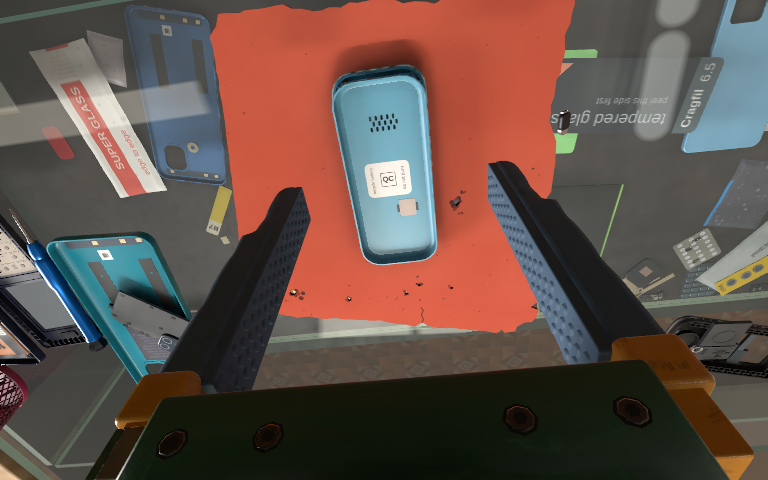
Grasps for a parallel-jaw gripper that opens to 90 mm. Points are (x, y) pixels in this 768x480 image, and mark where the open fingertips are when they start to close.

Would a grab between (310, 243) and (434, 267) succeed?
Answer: No

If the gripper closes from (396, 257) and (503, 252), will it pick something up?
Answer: No

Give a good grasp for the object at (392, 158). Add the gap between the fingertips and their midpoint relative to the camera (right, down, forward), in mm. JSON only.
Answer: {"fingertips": [[330, 180], [451, 165]], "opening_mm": 70, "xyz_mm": [3, -38, 219]}

